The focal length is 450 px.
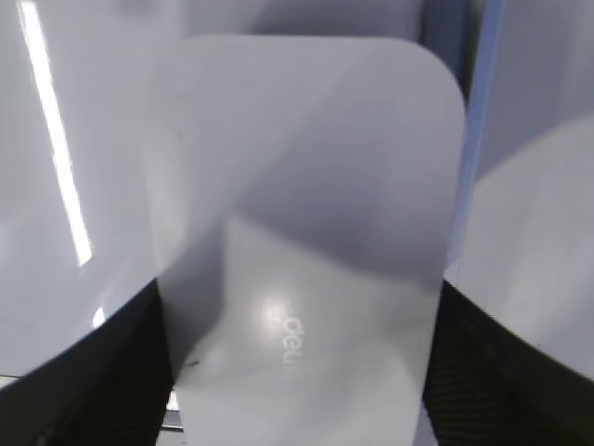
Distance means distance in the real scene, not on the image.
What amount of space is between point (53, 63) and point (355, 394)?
12.1 cm

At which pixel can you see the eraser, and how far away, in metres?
(306, 167), 0.093 metres

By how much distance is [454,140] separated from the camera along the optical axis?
9.1cm

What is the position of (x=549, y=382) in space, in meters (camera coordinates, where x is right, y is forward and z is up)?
(0.039, 0.072, -0.027)

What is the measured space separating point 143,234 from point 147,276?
0.017 m

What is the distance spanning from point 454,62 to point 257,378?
3.72 inches

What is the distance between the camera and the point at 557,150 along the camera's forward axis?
0.429 feet

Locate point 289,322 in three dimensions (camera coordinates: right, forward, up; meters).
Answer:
(-0.002, 0.108, -0.028)

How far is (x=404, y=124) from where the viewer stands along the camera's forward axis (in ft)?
0.293

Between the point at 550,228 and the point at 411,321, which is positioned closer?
the point at 411,321

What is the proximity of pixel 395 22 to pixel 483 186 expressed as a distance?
5.4 centimetres

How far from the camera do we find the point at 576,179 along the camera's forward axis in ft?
0.441

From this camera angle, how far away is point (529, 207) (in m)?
0.140

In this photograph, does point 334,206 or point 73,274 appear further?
point 73,274

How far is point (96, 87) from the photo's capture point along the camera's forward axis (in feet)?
0.426

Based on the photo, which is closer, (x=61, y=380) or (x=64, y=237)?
(x=61, y=380)

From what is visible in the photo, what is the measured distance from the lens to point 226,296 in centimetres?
10.5

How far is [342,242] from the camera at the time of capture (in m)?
0.099
